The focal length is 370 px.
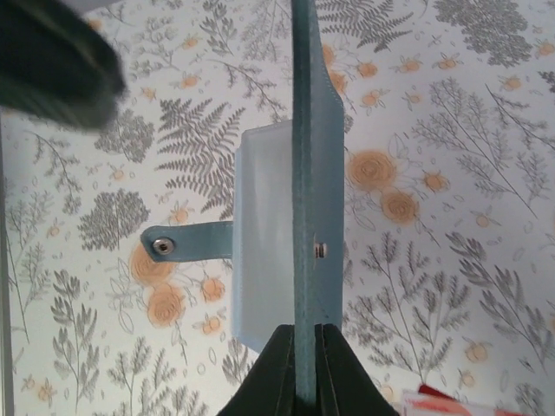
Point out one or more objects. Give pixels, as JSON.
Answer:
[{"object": "clear inner pocket", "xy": [263, 234]}]

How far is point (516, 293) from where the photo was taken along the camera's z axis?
253 mm

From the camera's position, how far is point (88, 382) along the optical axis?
0.907 feet

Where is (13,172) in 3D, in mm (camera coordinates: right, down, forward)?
(-254, -35, 376)

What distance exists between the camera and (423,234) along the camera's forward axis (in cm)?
28.3

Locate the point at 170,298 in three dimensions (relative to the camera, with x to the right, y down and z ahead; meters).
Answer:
(-0.082, 0.070, 0.295)

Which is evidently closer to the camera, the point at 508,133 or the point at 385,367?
the point at 385,367

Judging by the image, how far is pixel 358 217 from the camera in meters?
0.299

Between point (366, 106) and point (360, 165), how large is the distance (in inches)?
2.58

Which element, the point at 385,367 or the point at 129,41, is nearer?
the point at 385,367

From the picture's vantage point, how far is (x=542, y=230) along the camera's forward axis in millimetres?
269

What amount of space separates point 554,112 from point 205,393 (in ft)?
1.208

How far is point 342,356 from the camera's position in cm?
7.1

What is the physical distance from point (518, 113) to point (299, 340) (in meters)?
0.343

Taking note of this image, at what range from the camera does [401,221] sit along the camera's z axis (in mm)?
291

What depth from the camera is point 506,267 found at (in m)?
0.262

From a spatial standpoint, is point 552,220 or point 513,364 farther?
point 552,220

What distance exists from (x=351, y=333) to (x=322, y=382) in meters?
0.209
